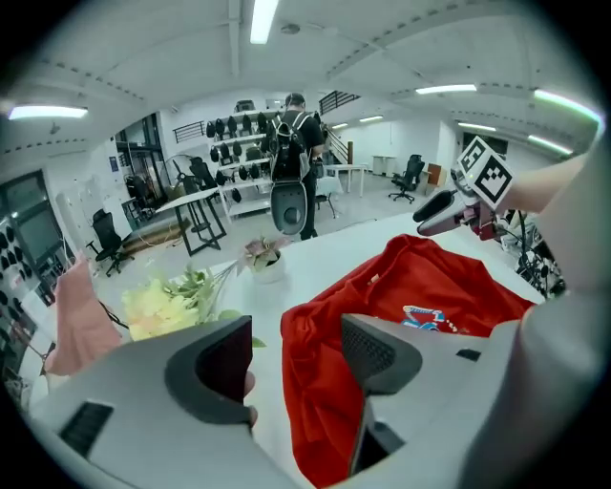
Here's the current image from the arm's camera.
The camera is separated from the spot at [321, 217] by 250.1 centimetres.
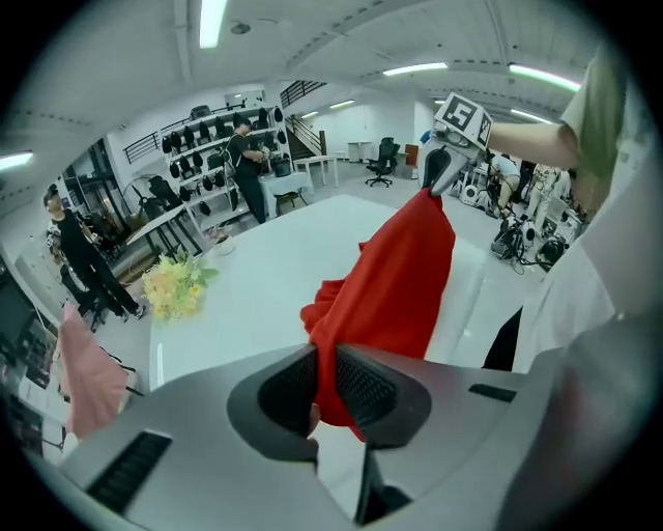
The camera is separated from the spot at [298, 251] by 38.9 centimetres.
